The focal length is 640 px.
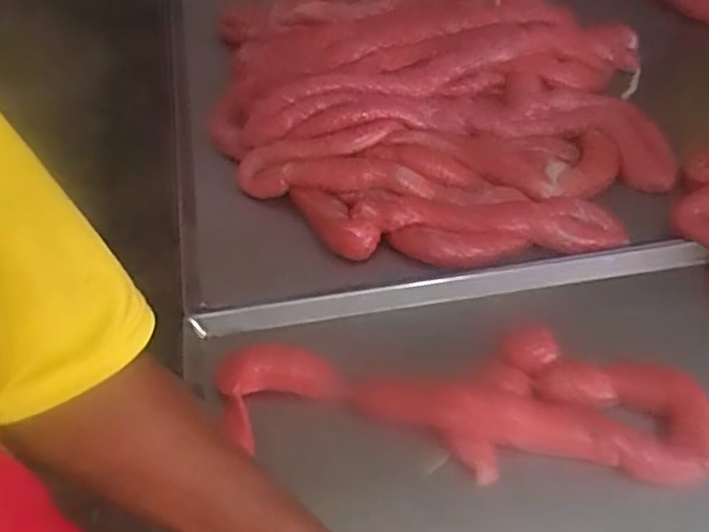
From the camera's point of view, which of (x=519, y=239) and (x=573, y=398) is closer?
(x=573, y=398)

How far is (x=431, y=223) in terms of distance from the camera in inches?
24.89

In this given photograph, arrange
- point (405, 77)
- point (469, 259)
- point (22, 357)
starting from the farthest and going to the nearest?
point (405, 77) > point (469, 259) > point (22, 357)

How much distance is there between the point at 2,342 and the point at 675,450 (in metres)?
0.461

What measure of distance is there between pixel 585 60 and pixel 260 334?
20.47 inches

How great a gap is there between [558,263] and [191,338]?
1.117ft

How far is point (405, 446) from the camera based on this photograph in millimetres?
506

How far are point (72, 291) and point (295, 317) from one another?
262mm

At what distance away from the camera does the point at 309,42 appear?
2.491ft

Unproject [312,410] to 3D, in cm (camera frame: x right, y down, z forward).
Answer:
(-3.4, 11.4, 51.5)

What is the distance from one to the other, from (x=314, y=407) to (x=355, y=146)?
279 millimetres

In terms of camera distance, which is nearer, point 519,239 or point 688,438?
point 688,438

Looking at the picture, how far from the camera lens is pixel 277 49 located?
0.792m

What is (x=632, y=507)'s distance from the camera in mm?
484

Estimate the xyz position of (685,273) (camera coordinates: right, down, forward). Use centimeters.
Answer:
(30.3, 0.6, 61.7)

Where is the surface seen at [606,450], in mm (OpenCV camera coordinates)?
(186, 136, 502)

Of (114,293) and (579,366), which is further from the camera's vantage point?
(579,366)

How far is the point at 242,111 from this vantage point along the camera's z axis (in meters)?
0.738

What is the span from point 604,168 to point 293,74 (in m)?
0.355

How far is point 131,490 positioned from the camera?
0.372 metres

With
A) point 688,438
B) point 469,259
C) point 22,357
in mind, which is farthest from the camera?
point 469,259

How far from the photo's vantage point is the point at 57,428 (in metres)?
0.354

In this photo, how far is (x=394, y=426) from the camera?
514 mm
